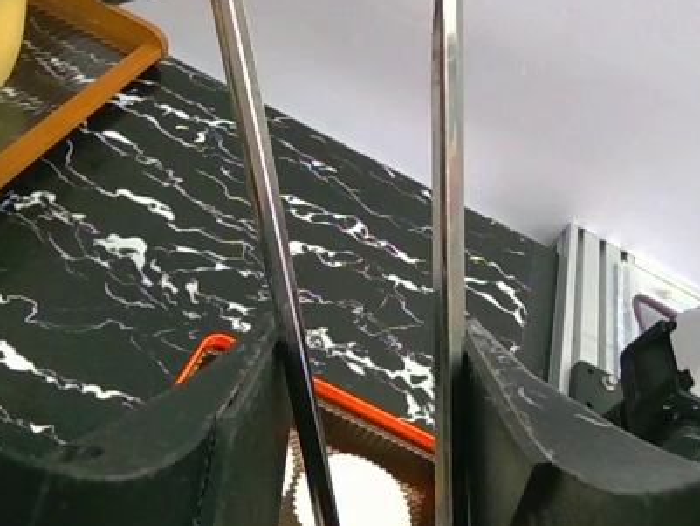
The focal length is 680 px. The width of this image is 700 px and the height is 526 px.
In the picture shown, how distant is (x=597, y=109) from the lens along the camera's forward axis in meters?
0.70

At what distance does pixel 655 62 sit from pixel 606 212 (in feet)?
0.61

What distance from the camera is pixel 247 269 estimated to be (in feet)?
1.89

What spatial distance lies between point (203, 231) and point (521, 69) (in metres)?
0.37

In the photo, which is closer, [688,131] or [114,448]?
[114,448]

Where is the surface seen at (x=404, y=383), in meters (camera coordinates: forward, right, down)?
(0.559, 0.045, 0.098)

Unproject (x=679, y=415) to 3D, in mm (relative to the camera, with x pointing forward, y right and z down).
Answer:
(460, 229, 105)

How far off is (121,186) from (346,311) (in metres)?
0.22

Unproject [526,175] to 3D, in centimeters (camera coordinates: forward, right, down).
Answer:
(77.8, 20.5, -10.1)

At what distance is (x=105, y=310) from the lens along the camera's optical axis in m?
0.50

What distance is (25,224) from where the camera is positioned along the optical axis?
52.8cm

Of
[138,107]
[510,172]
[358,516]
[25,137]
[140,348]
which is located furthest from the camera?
[510,172]

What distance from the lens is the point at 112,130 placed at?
62.6 cm

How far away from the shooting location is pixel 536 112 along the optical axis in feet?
2.38

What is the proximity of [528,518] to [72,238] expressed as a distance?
517 millimetres

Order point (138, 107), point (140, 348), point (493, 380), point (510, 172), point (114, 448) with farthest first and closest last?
point (510, 172)
point (138, 107)
point (140, 348)
point (493, 380)
point (114, 448)

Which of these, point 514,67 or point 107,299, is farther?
point 514,67

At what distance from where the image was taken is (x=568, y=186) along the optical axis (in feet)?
2.54

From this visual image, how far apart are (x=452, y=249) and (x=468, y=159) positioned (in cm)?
68.3

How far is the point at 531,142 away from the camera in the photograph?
2.461 ft

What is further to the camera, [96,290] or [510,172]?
[510,172]

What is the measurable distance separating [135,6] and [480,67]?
1.253ft

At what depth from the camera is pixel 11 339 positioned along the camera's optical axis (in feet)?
1.52
